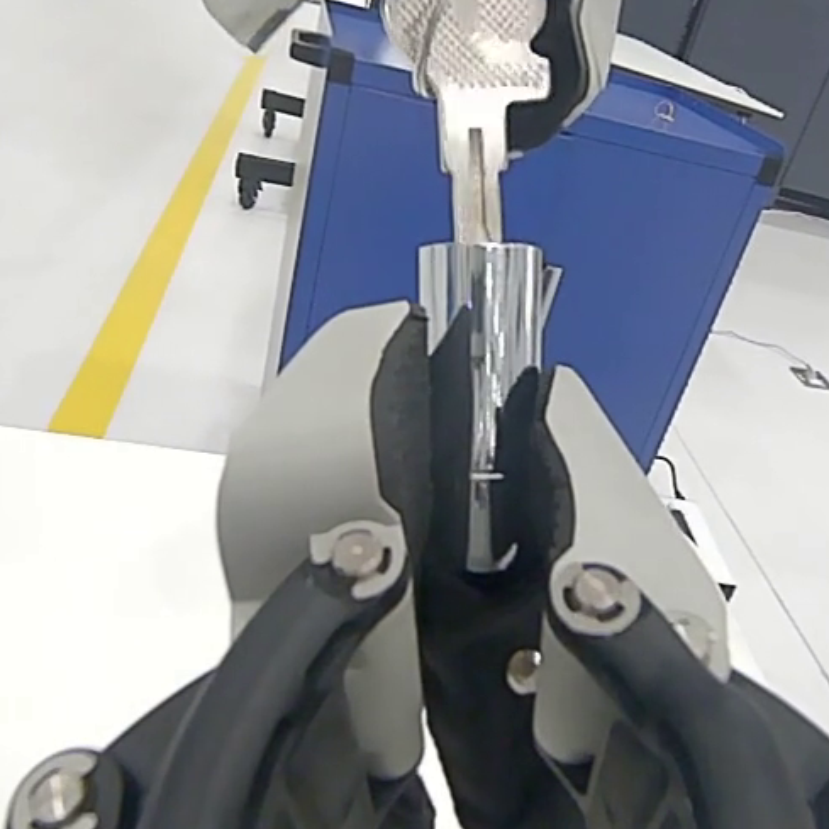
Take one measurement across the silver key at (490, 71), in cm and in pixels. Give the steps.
True span ≈ 2.2 cm
Edges: (415, 77), (547, 68)
Span in the image = √((547 − 415)² + (77 − 68)²) = 132 px
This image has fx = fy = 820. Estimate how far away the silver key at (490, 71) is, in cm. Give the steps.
Distance = focal length × true span ÷ span in the image = 820 × 2.2 ÷ 132 = 13.7 cm
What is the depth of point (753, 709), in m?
0.078
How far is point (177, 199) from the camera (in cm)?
248.9
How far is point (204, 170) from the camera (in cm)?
273.7
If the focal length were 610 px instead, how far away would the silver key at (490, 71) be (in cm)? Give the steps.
Distance = focal length × true span ÷ span in the image = 610 × 2.2 ÷ 132 = 10.2 cm
